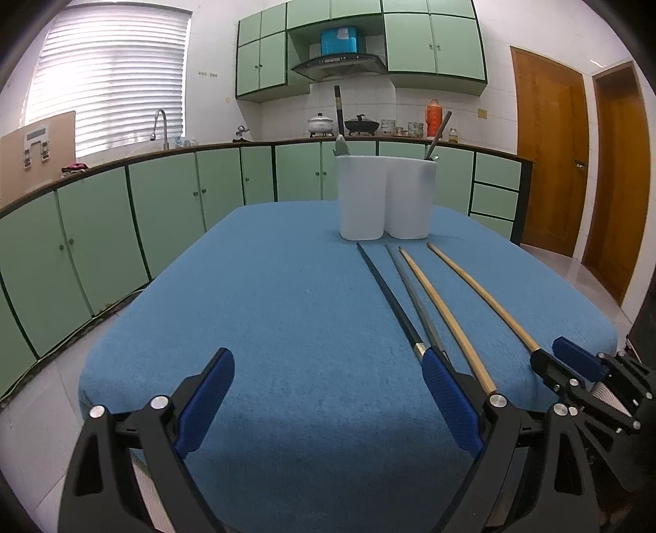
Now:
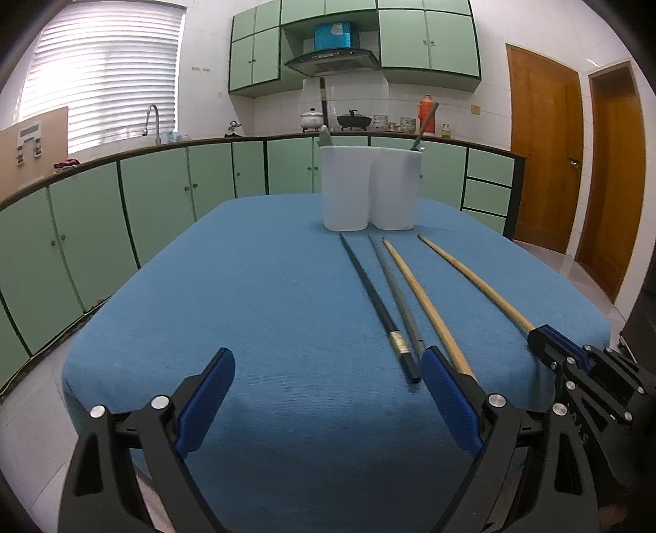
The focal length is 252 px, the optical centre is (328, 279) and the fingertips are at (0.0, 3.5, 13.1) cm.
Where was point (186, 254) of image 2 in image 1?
[203, 264]
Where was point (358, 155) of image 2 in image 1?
[375, 165]
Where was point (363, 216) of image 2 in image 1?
[379, 225]
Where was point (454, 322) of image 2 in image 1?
[473, 333]
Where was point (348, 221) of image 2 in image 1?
[364, 230]
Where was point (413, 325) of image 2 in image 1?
[436, 336]
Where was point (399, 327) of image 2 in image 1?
[422, 338]
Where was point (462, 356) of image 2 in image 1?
[483, 366]
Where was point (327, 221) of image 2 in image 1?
[344, 230]
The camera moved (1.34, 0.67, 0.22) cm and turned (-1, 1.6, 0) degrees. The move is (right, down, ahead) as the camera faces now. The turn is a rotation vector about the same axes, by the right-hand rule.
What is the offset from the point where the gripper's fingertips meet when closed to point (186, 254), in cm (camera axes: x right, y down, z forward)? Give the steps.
Same point in image 1: (203, 264)
Lens distortion: too large to triangulate
Depth by eye ≈ 29.2 cm
Right of the camera ≈ -18.6 cm
Down from the camera ≈ -3.3 cm
Offset = (right, down, depth) - fingertips = (-18.6, -3.3, 29.2) - (0.0, 3.5, 13.1) = (-18.6, -6.8, 16.1) cm
Between the fingers? no
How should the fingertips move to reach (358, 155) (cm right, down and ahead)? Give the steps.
Same point in image 1: (375, 165)
Lens distortion: too large to triangulate
Depth by eye ≈ 30.5 cm
Right of the camera ≈ 4.0 cm
Down from the camera ≈ -16.5 cm
Offset = (right, down, depth) - fingertips = (4.0, -16.5, 30.5) - (0.0, 3.5, 13.1) = (4.0, -20.0, 17.4) cm
Between the fingers? no
